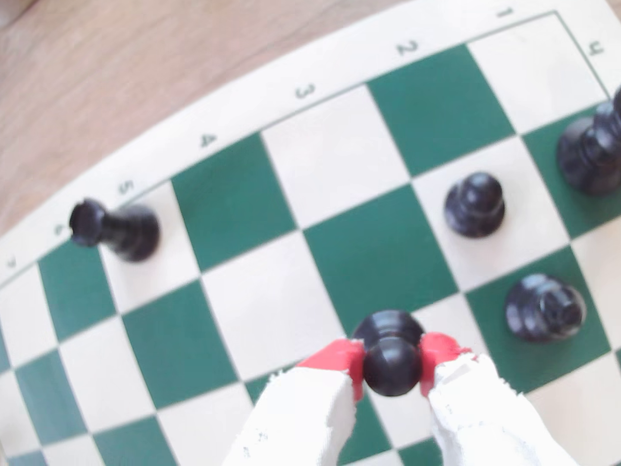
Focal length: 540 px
Input: Tell me the distance from the viewpoint to the small glossy black pawn seen at (x=390, y=358).
A. 0.105 metres
B. 0.174 metres
C. 0.288 metres
Output: A
Input: Which one's further back, the spot at (x=522, y=279) or the spot at (x=135, y=258)?
A. the spot at (x=135, y=258)
B. the spot at (x=522, y=279)
Output: A
Input: whats closer to the camera the spot at (x=98, y=170) or the spot at (x=401, y=300)
A. the spot at (x=98, y=170)
B. the spot at (x=401, y=300)
Output: B
Input: how far apart the small glossy black pawn seen at (x=390, y=358) and the spot at (x=522, y=279)
A. 0.134 metres
B. 0.061 metres
C. 0.091 metres
Output: B
Input: Which of the spot at (x=25, y=127) and the spot at (x=320, y=317) is at the greater distance from the camera?
A. the spot at (x=25, y=127)
B. the spot at (x=320, y=317)
Output: A
